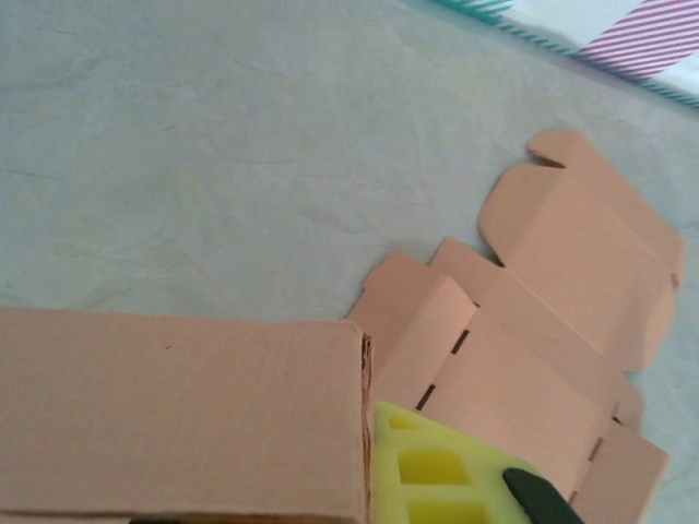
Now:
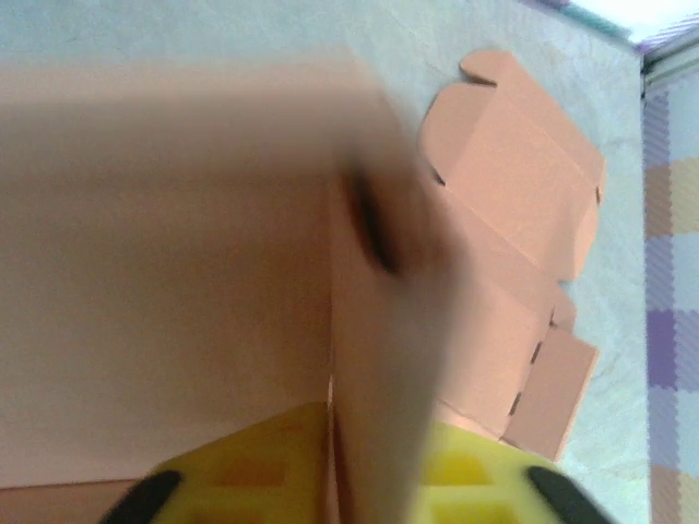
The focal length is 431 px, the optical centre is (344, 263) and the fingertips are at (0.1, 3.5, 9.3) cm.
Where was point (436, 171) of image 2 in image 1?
[495, 253]
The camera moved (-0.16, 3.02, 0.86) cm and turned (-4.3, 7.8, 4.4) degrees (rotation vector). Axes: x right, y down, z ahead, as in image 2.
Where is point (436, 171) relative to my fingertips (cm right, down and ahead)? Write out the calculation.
In image 1: (495, 253)
Lens distortion: small
With the camera's turn undone = (495, 253) rotated by (4.3, -7.8, -4.4) degrees = (430, 212)
Parallax in y = 212 - 171 = 41 px
Pixels from centre = 212 - 263 = -51 px
Depth = (focal length × move down - pixels from centre × move ahead) / parallax = (431 × 3.02 - (-51) × 0.86) / 41 = (1301.62 - (-43.86)) / 41 = 1345.48 / 41 = 32.8 cm
Right of the camera = (x - centre x) × depth / focal length = (436 - 344) × 32.8 / 431 = 7.0 cm
Down from the camera = (y - centre y) × depth / focal length = (171 - 263) × 32.8 / 431 = -7.0 cm
From the fingertips = (right, down, depth) - fingertips = (7.0, -7.0, 32.8) - (0.1, 3.5, 9.3) = (6.9, -10.5, 23.5) cm
Between the fingers? no
